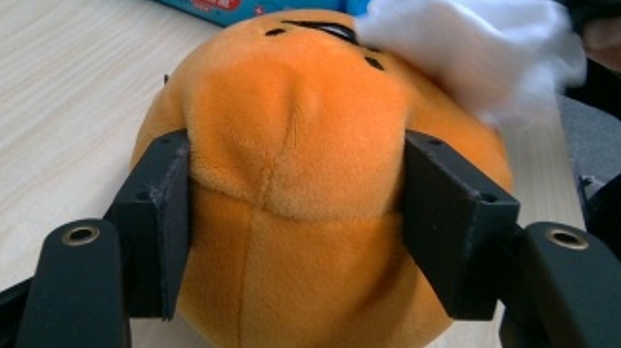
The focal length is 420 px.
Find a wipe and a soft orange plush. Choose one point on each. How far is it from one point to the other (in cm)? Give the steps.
Wipe: at (492, 44), depth ≈ 10.0 cm
Soft orange plush: at (295, 104), depth ≈ 8.7 cm
Difference in the image plane ≈ 5.2 cm
Depth difference = 10.0 - 8.7 = 1.3 cm
Distance = √(difference in the image plane² + depth difference²) = √(5.2² + 1.3²) = 5.4 cm
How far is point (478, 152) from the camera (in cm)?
9.8
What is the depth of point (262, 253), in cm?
8.4
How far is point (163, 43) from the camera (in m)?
0.270
